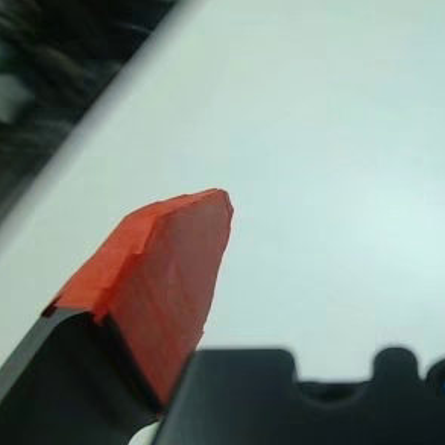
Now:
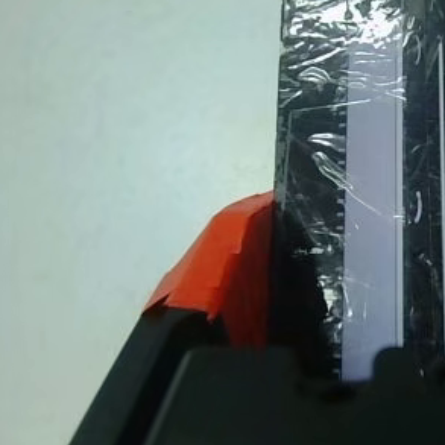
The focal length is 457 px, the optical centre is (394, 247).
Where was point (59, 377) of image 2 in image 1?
[361, 278]
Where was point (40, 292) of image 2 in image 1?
[350, 241]
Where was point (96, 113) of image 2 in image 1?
[372, 155]
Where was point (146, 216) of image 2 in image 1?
[399, 203]
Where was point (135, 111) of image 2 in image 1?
[392, 152]
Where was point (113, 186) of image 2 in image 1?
[382, 190]
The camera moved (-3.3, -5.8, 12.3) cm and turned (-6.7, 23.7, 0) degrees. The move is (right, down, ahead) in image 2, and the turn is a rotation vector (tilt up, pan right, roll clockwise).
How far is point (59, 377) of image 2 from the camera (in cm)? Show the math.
In image 1: (361, 278)
Lens distortion: small
Without the rotation = (361, 278) rotated by (6.7, -23.7, 0) degrees = (153, 224)
Disparity in y = 224 − 377 = -153 px
Pixels from centre = 224 − 247 = -23 px
Depth = (focal length × move down − pixels from centre × move ahead) ÷ disparity = (457 × (-5.8) − (-23) × 12.3) ÷ (-153) = (-2650.6 − (-282.9)) ÷ (-153) = -2367.7 ÷ (-153) = 15.5 cm
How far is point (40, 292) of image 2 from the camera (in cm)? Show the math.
In image 1: (350, 241)
Lens distortion: small
Without the rotation = (350, 241) rotated by (6.7, -23.7, 0) degrees = (137, 182)
Disparity in y = 182 − 292 = -110 px
Pixels from centre = 182 − 247 = -65 px
Depth = (focal length × move down − pixels from centre × move ahead) ÷ disparity = (457 × (-5.8) − (-65) × 12.3) ÷ (-110) = (-2650.6 − (-799.5)) ÷ (-110) = -1851.1 ÷ (-110) = 16.8 cm
